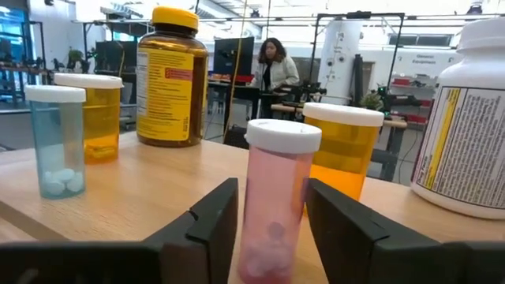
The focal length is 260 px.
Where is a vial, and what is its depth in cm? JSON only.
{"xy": [57, 101], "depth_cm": 13.3}
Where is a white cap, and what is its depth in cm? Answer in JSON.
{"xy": [281, 136], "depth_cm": 8.2}
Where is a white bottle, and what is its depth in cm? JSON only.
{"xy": [458, 178], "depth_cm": 17.9}
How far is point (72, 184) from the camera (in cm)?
14.6
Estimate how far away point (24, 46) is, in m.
4.53
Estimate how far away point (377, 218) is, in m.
0.07
